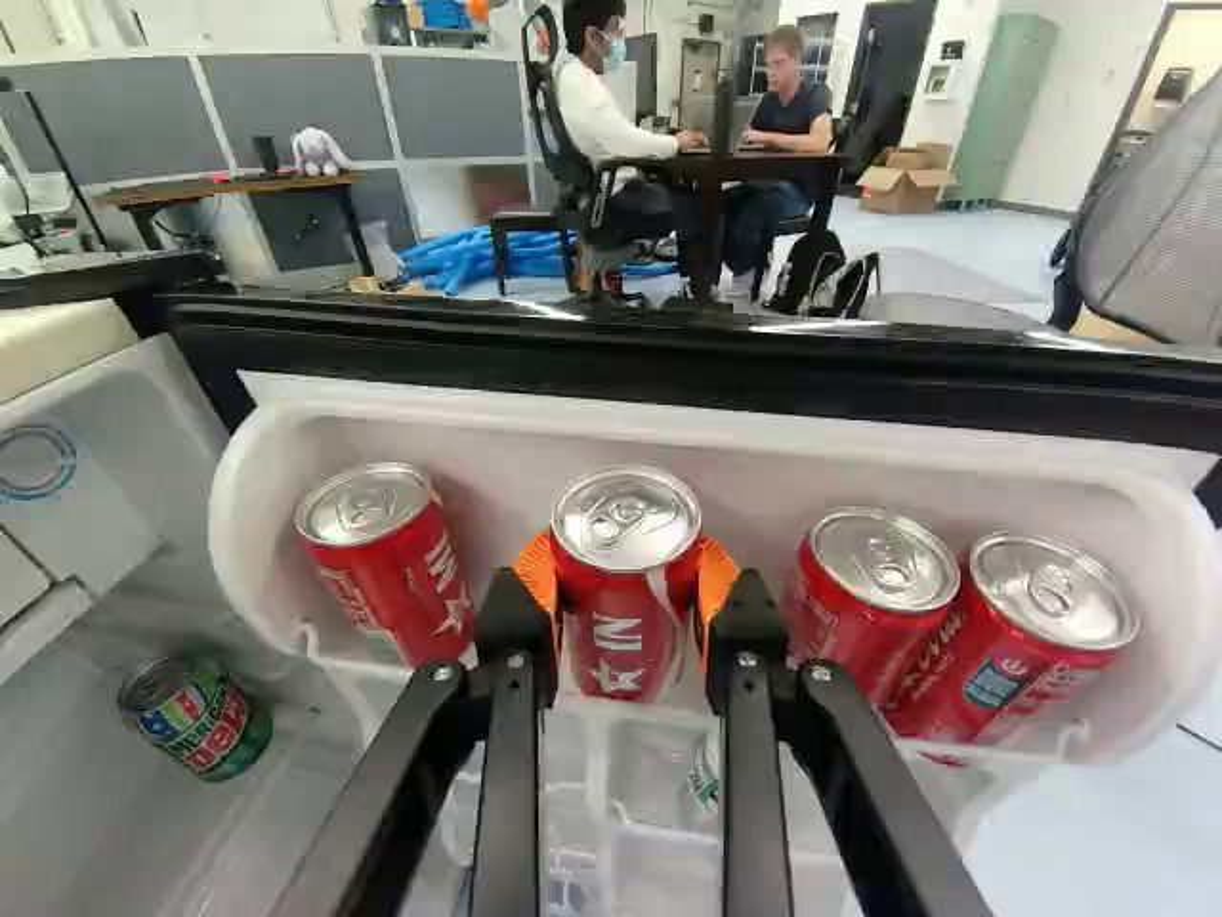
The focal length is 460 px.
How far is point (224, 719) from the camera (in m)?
0.36
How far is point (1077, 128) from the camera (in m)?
4.77
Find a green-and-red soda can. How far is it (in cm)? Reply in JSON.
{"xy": [197, 719], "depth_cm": 34.7}
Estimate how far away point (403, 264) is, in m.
2.94
